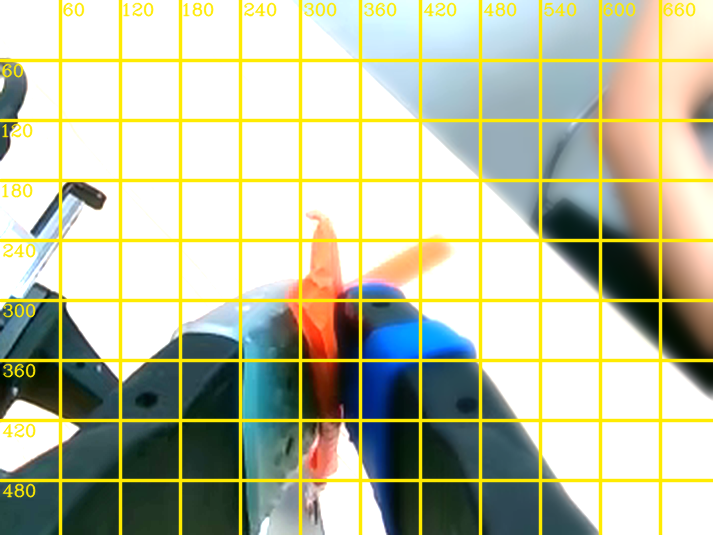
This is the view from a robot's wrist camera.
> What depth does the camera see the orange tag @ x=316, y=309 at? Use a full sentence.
Along the camera's viewing axis, the orange tag @ x=316, y=309 is 11.8 cm out.
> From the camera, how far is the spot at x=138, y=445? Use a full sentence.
Relative to the camera, the spot at x=138, y=445 sits at a depth of 8.0 cm.
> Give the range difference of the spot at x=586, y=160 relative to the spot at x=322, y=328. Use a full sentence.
The additional distance from the camera to the spot at x=586, y=160, beyond the spot at x=322, y=328, is 85.5 cm.
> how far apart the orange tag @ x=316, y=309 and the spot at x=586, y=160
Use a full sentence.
The segment joining the orange tag @ x=316, y=309 and the spot at x=586, y=160 has a length of 91.4 cm.
